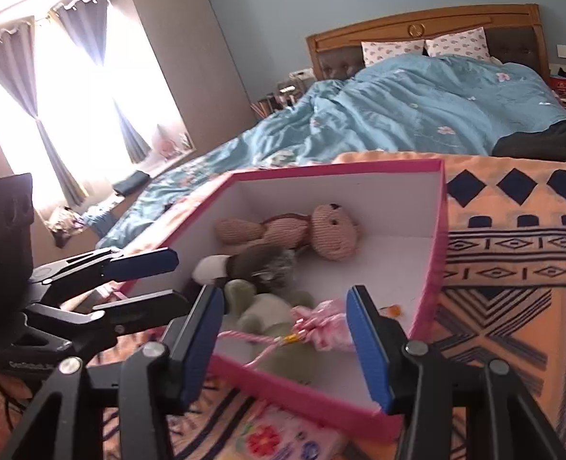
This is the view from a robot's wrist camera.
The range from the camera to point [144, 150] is 240 centimeters.
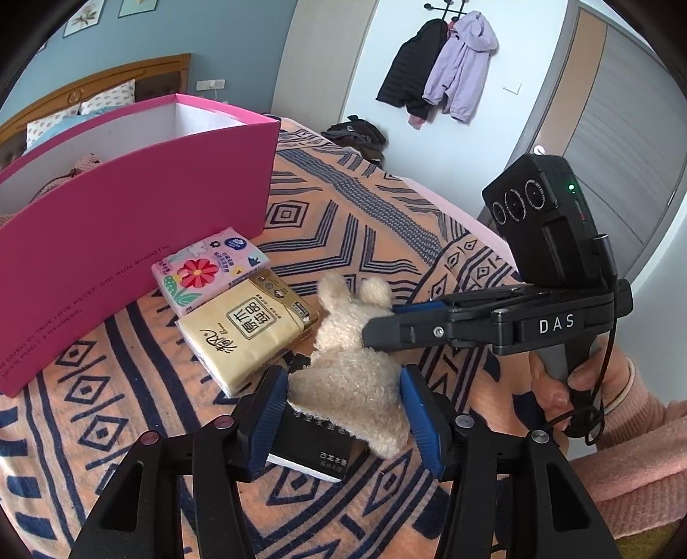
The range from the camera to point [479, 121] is 110 centimeters.
